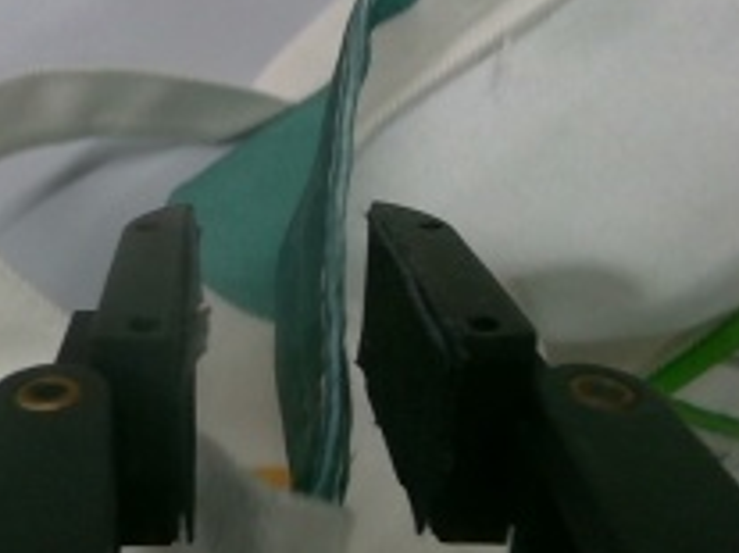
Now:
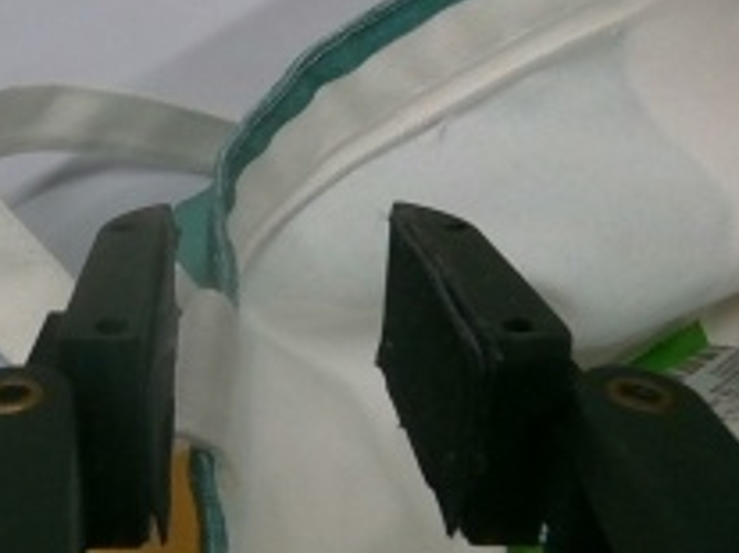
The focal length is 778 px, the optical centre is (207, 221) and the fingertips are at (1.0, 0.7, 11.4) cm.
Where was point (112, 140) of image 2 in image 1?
[103, 123]
